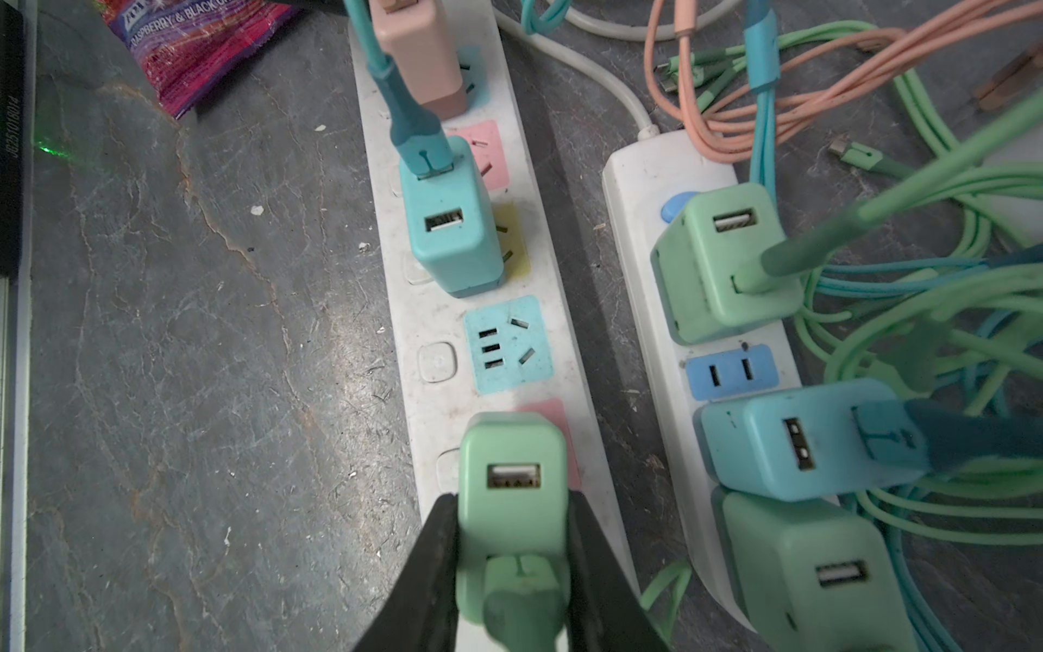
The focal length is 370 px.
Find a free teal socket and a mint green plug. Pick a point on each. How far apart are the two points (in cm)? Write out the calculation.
Free teal socket: pixel (507, 344), depth ~ 15.7 cm
Mint green plug: pixel (510, 451), depth ~ 8.5 cm
Offset across the image ~ 1.8 cm
Depth offset = 15.7 - 8.5 = 7.2 cm
Total distance = sqrt(offset across the image**2 + depth offset**2) = sqrt(1.8**2 + 7.2**2) = 7.4 cm
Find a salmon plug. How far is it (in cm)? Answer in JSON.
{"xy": [418, 50], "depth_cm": 14.6}
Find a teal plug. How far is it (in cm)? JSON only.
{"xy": [451, 225], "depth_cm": 11.8}
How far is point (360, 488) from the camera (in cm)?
18.2
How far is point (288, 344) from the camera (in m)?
0.200
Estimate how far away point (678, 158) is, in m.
0.164
